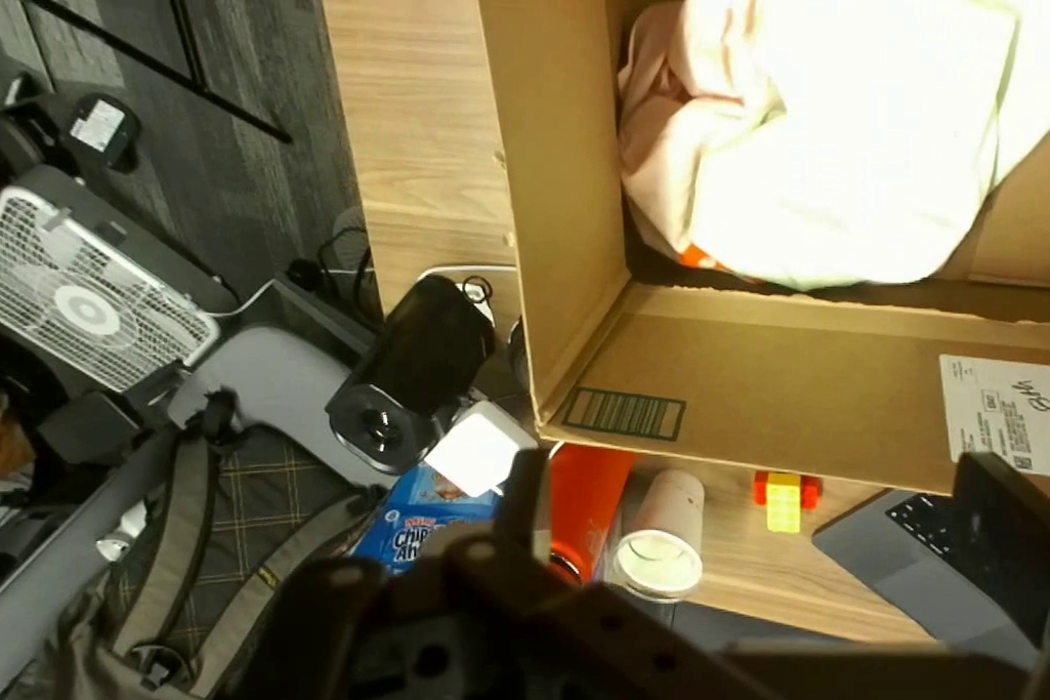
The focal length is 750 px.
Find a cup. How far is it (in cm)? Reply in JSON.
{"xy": [656, 557], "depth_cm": 78.6}
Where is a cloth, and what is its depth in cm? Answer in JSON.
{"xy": [834, 119], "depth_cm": 50.3}
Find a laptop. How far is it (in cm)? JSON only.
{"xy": [897, 544], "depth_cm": 79.8}
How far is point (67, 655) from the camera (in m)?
1.207
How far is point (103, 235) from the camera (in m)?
1.782
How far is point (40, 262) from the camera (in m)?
1.864
